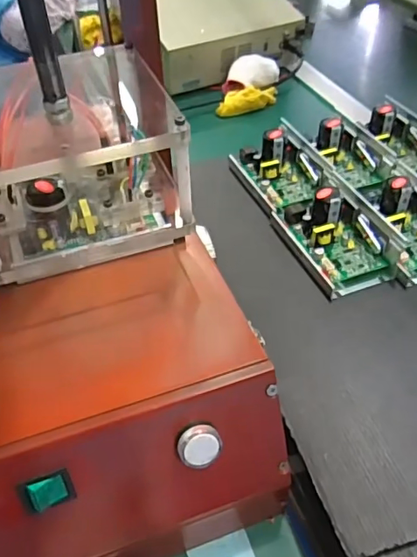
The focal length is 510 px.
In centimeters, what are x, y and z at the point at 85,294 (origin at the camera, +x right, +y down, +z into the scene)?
(-9.7, 1.3, 39.5)

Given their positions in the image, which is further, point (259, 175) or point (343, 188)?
point (259, 175)

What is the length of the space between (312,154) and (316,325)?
22.3 centimetres

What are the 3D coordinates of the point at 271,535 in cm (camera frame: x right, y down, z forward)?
(5.1, 20.6, 40.1)

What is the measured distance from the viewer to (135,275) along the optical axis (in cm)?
40.5

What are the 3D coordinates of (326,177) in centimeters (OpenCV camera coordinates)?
(13.4, -11.5, 58.5)

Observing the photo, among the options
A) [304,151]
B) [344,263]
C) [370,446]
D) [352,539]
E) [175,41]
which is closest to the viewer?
[352,539]

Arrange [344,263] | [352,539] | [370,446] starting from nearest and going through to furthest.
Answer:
[352,539] < [370,446] < [344,263]

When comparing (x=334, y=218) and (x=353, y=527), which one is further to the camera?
(x=334, y=218)

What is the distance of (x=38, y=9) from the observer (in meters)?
0.302

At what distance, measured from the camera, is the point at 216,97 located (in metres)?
0.971

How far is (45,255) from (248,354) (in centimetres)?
17.9

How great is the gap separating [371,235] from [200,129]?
0.501m

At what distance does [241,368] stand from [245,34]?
0.744m

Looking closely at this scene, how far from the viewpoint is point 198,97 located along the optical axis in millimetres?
986

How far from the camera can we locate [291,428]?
0.401m

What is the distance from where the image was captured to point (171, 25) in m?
0.950

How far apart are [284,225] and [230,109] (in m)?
0.413

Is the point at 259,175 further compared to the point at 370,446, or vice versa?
the point at 259,175

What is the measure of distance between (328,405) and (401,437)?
0.196 feet

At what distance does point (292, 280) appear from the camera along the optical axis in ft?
1.723

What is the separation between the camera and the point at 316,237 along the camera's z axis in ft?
1.711

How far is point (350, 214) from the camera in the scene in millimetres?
542
